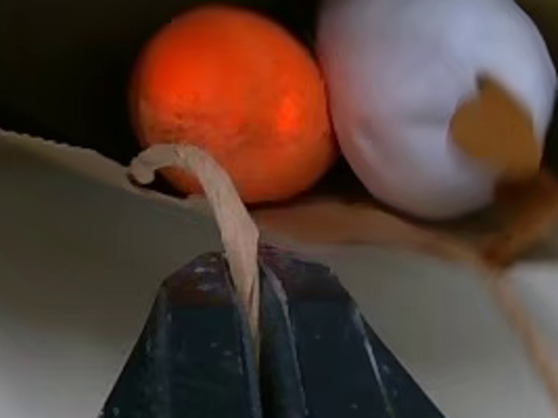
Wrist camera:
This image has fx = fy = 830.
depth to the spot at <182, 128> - 8.0 in
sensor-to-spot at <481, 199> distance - 8.2 in
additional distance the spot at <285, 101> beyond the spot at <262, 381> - 5.3 in
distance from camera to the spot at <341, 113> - 8.4 in
